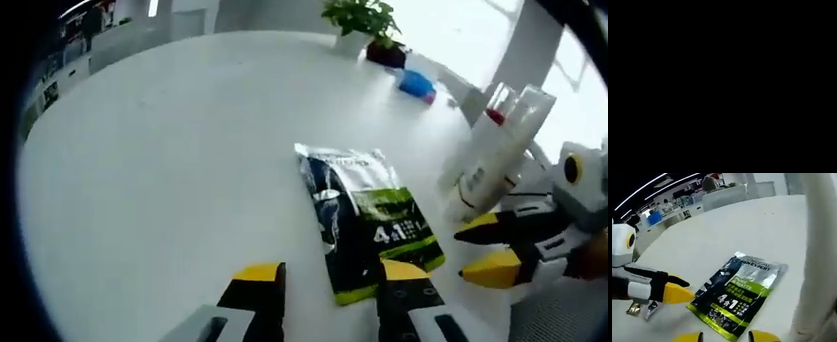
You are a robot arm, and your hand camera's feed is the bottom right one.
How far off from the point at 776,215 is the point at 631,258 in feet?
1.643

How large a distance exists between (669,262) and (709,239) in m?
0.153

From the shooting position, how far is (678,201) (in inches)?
179.71

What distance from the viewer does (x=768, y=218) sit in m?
0.439

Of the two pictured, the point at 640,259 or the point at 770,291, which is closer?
the point at 770,291

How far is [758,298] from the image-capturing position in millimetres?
165

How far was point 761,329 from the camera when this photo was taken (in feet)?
0.410

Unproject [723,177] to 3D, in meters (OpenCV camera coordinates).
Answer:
(-0.047, -3.339, 4.346)

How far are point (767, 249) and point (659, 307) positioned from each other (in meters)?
0.261

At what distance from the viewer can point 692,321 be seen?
0.535 feet

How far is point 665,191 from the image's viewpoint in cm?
441.3

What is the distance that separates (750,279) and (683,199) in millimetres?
5255

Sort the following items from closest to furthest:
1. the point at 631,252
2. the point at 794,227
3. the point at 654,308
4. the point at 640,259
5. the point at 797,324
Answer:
the point at 797,324, the point at 631,252, the point at 654,308, the point at 794,227, the point at 640,259

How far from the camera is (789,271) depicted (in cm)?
19.1

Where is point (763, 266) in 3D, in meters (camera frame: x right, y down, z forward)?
(0.071, 0.015, 0.222)

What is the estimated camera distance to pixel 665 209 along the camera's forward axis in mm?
4770

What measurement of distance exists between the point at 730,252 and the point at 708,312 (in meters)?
0.166

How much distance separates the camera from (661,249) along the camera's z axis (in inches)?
20.27

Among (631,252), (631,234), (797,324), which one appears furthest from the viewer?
(631,252)

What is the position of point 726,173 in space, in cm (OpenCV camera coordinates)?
(4.6, -353.8, 428.8)

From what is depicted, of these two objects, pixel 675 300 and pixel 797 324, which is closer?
pixel 797 324

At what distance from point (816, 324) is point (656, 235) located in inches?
106.96

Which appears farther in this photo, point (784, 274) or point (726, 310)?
point (784, 274)
